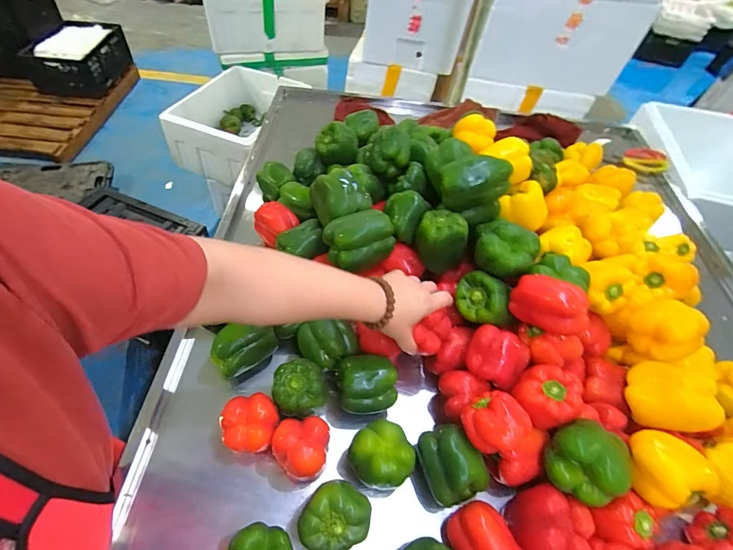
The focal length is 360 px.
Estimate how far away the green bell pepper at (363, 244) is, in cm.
60.9
